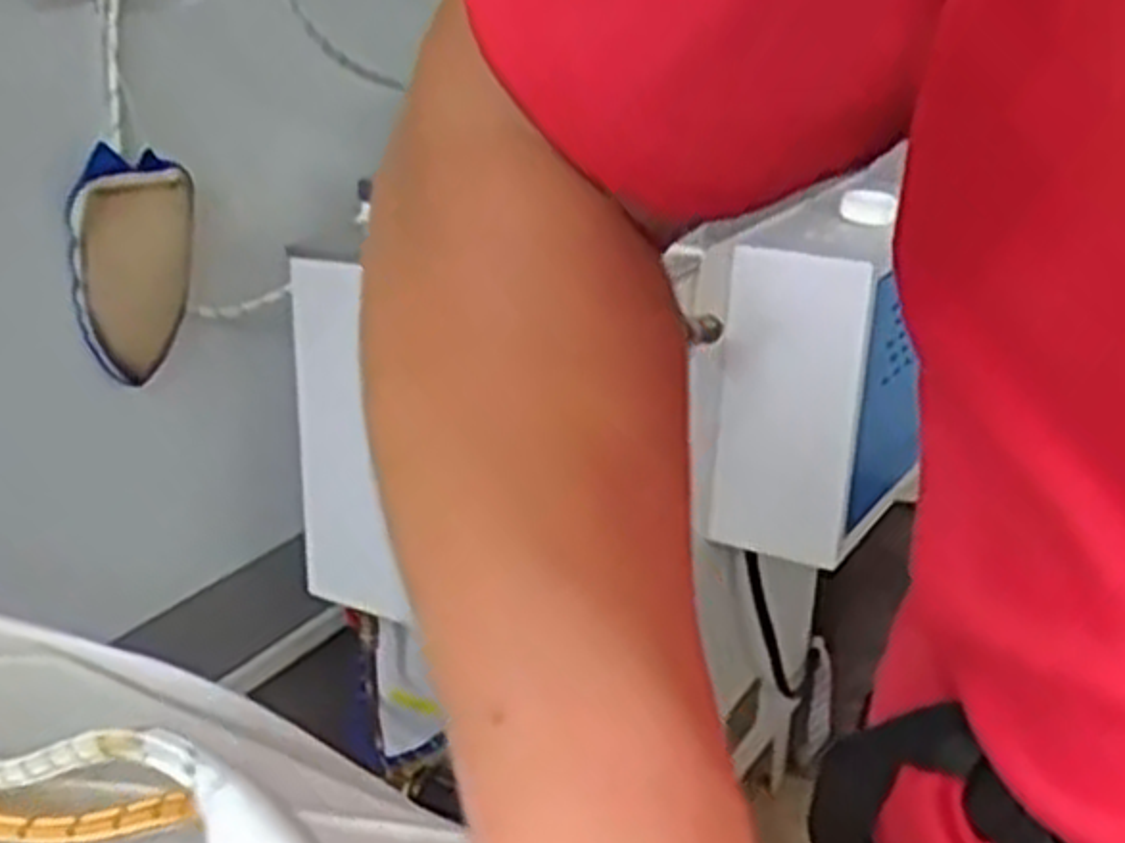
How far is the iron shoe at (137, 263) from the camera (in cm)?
133.0
